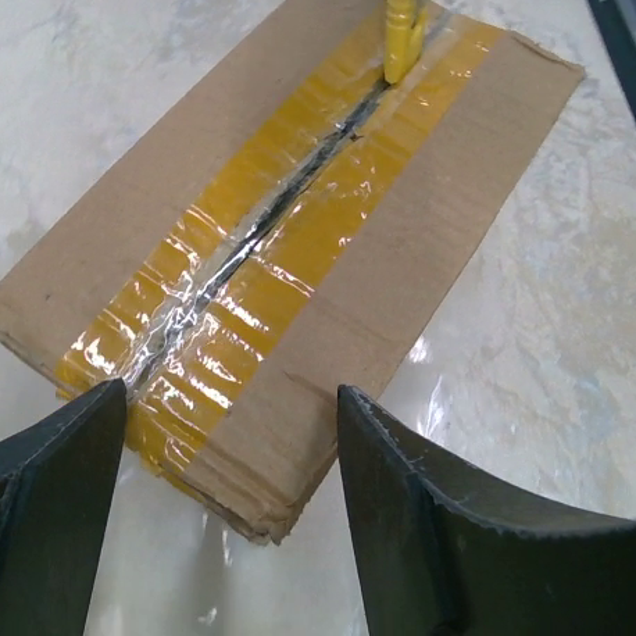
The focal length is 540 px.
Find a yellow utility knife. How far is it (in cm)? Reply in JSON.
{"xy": [399, 38], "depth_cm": 17.9}
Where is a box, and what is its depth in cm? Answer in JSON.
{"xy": [399, 174], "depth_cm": 18.1}
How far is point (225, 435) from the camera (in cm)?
14.7
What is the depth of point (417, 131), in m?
0.188
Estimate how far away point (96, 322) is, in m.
0.160
